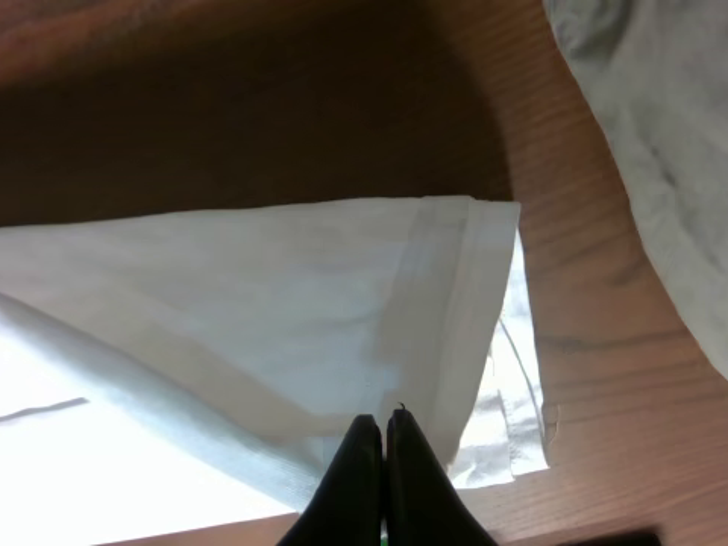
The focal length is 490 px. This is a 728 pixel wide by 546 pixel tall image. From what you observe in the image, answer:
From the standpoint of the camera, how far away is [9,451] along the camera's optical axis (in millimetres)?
297

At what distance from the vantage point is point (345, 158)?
21.4 cm

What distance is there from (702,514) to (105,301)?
15.49 inches

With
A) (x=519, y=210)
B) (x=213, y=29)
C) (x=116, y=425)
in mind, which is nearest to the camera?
(x=213, y=29)

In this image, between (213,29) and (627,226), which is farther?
(627,226)

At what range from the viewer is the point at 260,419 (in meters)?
0.250

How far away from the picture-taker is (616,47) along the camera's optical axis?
0.182 meters

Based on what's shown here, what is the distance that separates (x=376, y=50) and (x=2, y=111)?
0.158 meters

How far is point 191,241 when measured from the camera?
230 mm

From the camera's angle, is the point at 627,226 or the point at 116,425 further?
the point at 116,425

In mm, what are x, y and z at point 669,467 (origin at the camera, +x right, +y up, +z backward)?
(192, -122, -301)

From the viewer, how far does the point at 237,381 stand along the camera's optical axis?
250 millimetres

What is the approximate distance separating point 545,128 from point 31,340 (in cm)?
26.6

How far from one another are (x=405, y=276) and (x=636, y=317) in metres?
0.126

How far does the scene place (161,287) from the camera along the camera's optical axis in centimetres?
23.9

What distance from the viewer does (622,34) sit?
180 mm

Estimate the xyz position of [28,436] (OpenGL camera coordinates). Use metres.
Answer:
(-0.196, -0.095, -0.291)
